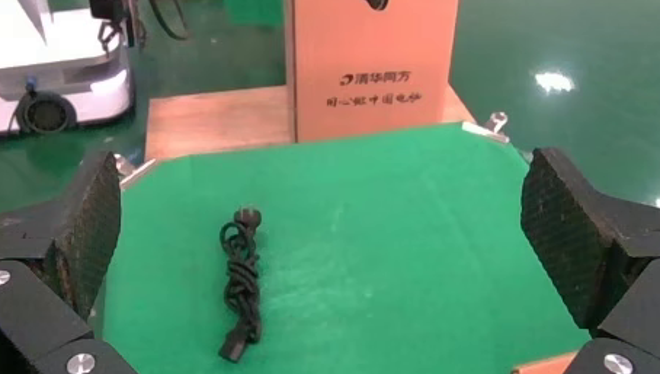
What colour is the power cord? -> Black
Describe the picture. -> A bundled black power cord lies on a green-covered table between two dark gripper fingers, with a cardboard box with Chinese writing standing behind it.
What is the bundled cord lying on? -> The bundled cord is lying on a green cloth.
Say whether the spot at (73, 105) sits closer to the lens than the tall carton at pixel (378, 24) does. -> No
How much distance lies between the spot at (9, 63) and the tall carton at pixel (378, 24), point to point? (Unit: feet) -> 4.2
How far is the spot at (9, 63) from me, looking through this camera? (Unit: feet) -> 6.7
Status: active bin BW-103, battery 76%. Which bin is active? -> BW-103
